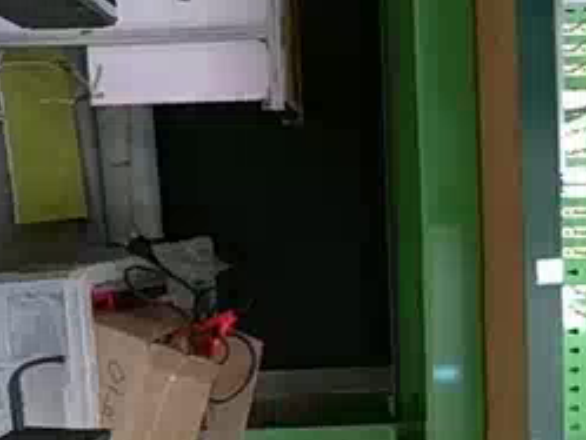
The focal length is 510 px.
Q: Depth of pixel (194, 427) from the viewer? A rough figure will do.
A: Roughly 73 cm from the viewpoint.
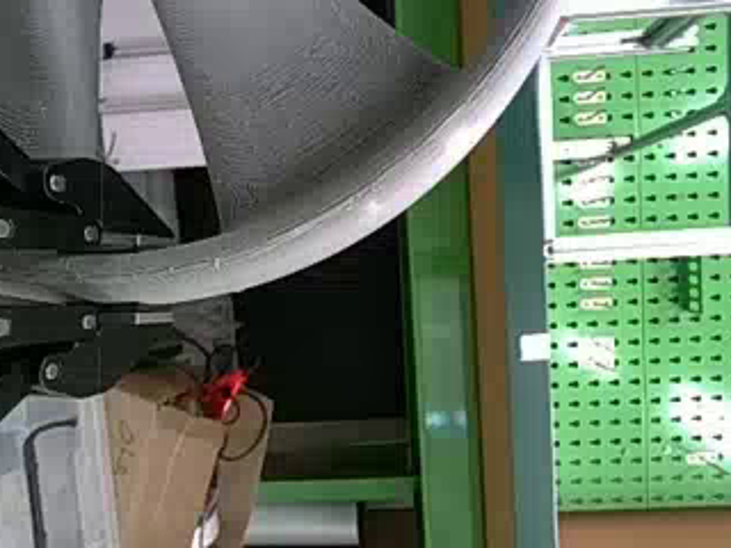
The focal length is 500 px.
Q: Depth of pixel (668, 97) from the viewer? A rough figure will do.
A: Roughly 118 cm from the viewpoint.
